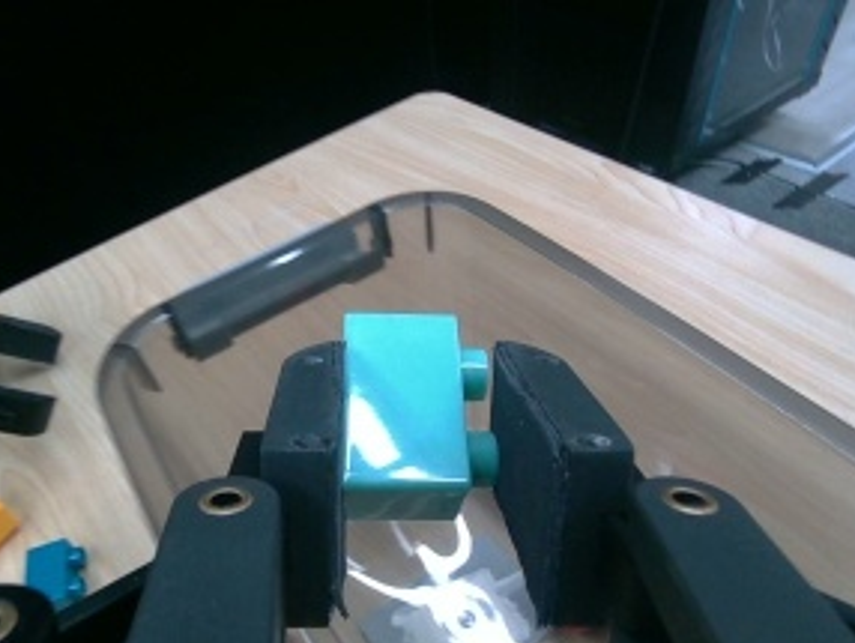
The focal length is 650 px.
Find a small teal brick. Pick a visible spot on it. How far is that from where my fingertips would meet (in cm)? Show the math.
Where the fingertips would meet: pixel (416, 408), depth ≈ 11.2 cm
Small teal brick: pixel (52, 560), depth ≈ 30.1 cm
Forward = object depth − fingertip depth = 30.1 − 11.2 = 18.9 cm
Right of the fingertips ≈ -15.4 cm
Down from the fingertips ≈ 8.5 cm
Total distance = √(forward² + right² + down²) = √(18.9² + (-15.4)² + 8.5²) = 25.8 cm
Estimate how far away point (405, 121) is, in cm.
59.3
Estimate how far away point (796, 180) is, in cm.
152.4
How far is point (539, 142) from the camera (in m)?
0.54
